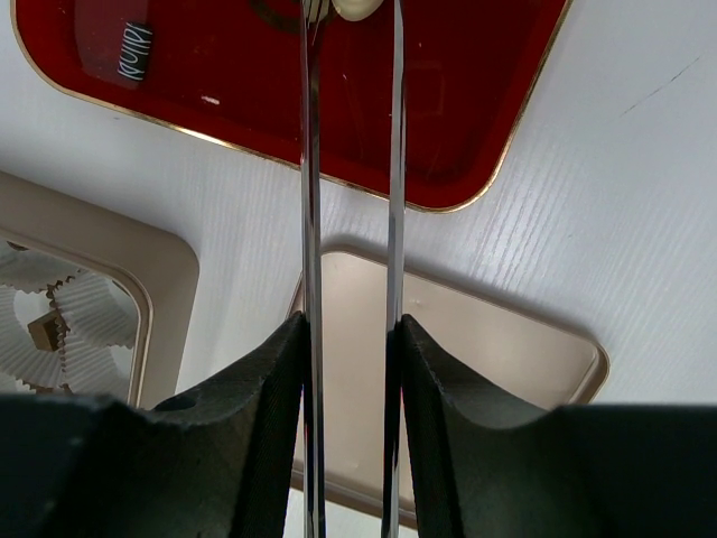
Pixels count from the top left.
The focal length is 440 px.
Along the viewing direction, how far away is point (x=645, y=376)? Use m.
0.261

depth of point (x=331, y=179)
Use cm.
21.7

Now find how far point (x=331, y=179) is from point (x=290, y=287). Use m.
0.077

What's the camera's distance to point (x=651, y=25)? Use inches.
7.7

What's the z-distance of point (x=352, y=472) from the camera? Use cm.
31.4

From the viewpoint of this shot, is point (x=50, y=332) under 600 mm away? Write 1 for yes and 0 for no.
1

